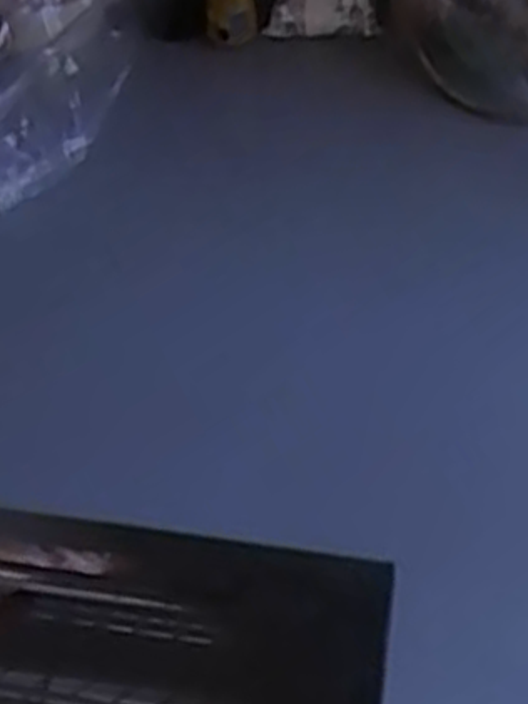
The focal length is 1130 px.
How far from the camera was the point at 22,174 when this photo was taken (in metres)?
0.895

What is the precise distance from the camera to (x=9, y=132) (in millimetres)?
897

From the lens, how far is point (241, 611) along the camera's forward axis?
1.217 metres

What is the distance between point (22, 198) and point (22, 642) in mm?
595

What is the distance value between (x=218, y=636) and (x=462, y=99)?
25.02 inches

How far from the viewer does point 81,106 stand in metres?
0.903

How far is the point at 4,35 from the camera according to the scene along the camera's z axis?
917mm

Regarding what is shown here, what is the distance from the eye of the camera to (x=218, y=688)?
4.089ft

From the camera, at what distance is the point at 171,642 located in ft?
4.130

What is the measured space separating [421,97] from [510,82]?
0.264 ft

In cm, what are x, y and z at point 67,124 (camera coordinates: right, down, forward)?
(-15.9, -18.4, 89.9)

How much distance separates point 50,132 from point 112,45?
88 mm

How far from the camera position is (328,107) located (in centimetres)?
97.8

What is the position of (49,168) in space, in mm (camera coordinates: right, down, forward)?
(-172, -148, 893)

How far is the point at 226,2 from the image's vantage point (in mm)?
990

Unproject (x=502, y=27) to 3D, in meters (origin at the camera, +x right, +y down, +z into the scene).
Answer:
(0.199, -0.271, 0.934)
